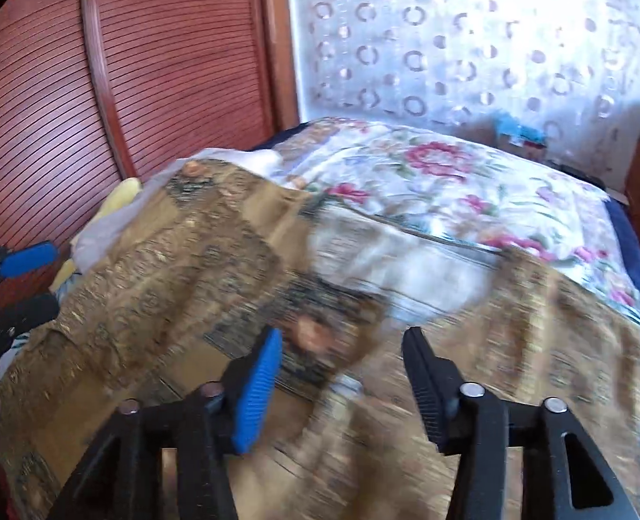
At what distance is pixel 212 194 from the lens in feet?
0.816

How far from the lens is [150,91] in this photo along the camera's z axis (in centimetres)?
69.2

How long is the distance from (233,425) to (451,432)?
0.169 feet

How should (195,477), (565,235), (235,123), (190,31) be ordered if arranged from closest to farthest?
(195,477)
(565,235)
(190,31)
(235,123)

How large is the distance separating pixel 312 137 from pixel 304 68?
1258 millimetres

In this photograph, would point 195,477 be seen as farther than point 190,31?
No

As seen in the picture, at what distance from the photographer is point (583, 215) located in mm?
632

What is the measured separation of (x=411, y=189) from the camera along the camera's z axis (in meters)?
0.714

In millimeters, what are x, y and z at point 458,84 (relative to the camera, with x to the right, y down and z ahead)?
(783, -1029, 1427)

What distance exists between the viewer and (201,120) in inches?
35.75

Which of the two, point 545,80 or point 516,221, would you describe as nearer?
point 516,221

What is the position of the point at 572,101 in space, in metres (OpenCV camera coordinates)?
(1.365, -0.899, 1.071)

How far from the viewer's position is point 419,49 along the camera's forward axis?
1.406 metres

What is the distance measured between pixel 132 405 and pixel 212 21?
112.5 centimetres

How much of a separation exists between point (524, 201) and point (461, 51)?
1.218m

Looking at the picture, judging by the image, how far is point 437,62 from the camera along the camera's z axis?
1402 millimetres

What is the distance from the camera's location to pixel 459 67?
135.8 cm

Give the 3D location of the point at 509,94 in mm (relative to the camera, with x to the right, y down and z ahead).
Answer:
(1050, -951, 1293)

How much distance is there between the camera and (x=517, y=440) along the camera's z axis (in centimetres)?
5.6

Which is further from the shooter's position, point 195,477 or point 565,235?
point 565,235

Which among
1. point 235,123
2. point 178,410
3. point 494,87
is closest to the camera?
point 178,410

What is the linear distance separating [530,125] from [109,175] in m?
1.964

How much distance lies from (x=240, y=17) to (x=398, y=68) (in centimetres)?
109.4
